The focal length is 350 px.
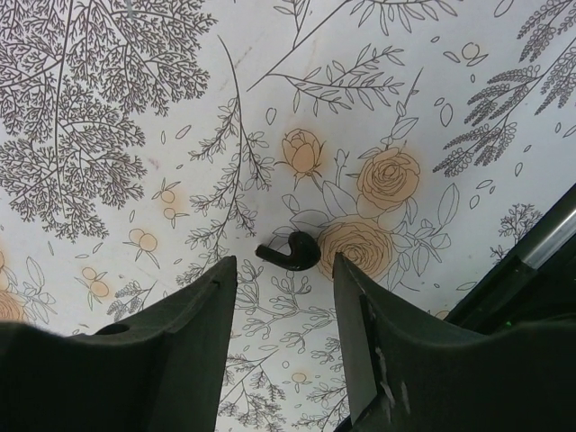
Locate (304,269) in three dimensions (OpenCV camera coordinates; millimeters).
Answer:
(8, 25, 175)

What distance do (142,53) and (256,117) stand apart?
5.1 cm

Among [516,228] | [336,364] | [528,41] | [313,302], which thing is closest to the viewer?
[528,41]

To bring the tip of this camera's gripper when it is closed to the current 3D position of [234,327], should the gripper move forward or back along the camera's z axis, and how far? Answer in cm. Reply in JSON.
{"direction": "forward", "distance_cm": 5.4}

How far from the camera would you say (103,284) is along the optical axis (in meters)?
0.197

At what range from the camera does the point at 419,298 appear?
18.4cm

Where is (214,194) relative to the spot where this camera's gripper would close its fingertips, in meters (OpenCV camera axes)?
(-0.033, -0.031, 0.016)

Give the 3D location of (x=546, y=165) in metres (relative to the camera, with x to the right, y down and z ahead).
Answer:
(0.108, -0.023, 0.146)

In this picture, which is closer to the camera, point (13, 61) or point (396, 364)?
point (396, 364)

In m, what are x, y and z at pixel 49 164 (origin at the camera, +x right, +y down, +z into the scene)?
(-0.113, -0.026, 0.164)

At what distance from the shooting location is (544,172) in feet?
0.484

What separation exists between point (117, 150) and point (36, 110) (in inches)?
1.48

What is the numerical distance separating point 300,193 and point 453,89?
7.4 cm

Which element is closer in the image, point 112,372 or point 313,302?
point 112,372

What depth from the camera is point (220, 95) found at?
0.472 feet

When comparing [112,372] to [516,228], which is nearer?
[112,372]

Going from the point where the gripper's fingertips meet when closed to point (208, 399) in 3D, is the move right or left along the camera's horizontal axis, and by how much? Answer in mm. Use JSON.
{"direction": "left", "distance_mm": 21}

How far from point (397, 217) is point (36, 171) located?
172 millimetres

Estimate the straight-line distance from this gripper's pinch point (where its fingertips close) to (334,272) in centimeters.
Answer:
2.5

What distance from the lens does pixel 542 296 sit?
0.173 m

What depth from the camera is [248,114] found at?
147 millimetres

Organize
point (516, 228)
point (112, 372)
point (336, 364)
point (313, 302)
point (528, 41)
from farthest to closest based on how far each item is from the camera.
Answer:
point (336, 364) > point (313, 302) > point (516, 228) > point (528, 41) > point (112, 372)

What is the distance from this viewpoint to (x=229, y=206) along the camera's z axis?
0.167 m

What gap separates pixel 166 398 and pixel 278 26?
125mm

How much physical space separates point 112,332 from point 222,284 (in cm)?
4.9

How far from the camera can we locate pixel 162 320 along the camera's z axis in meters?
0.081

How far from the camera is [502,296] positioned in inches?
7.19
